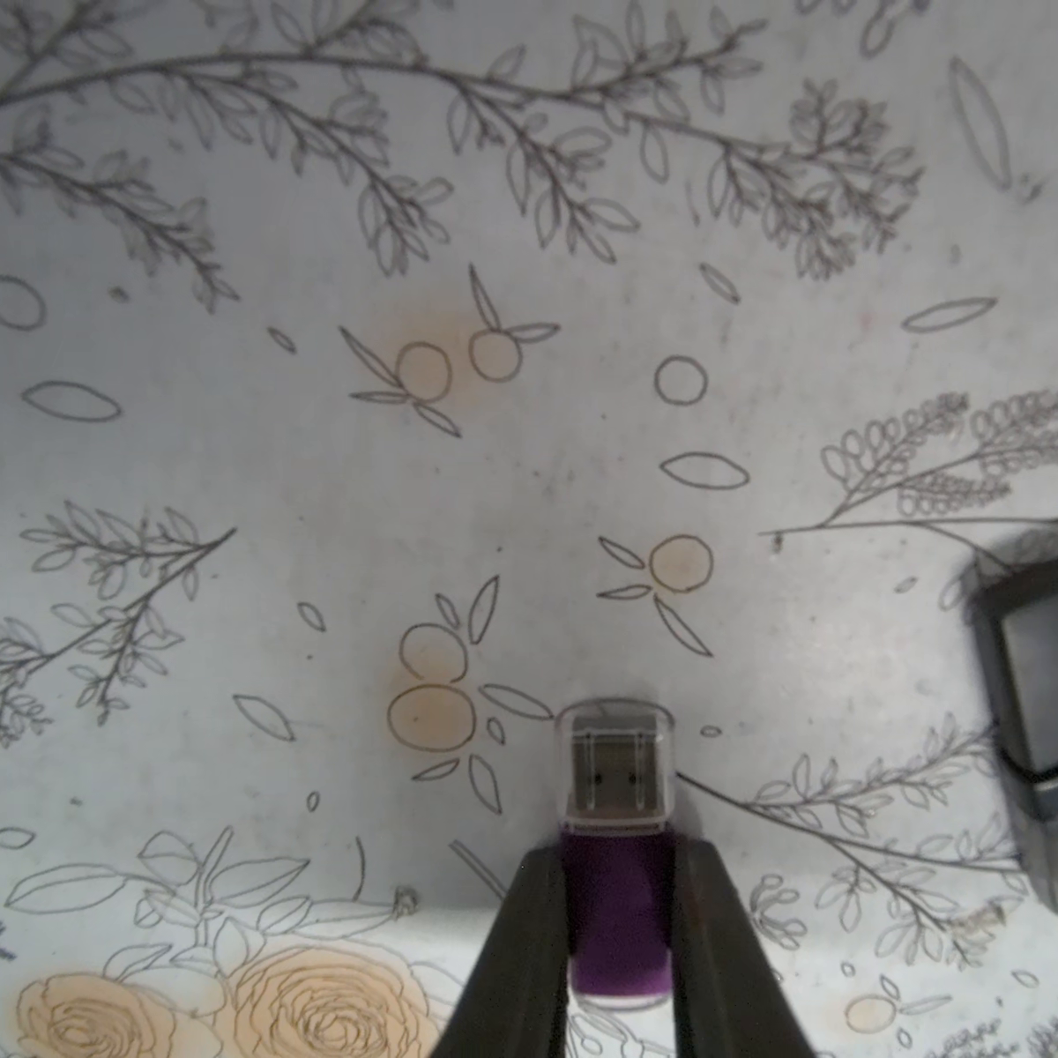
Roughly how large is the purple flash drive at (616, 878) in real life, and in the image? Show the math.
Physical span ≈ 4.5 cm
Opposite edges: (614, 699), (619, 1007)
Apparent span = √((619 − 614)² + (1007 − 699)²) = 308 px
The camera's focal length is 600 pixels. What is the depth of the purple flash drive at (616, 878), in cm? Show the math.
Depth = focal length × physical span ÷ apparent span = 600 × 4.5 ÷ 308 = 8.8 cm
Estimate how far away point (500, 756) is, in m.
0.09
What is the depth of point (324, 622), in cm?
8.0
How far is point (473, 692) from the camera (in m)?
0.08
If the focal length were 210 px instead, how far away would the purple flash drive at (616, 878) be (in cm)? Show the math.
Depth = focal length × physical span ÷ apparent span = 210 × 4.5 ÷ 308 = 3.1 cm
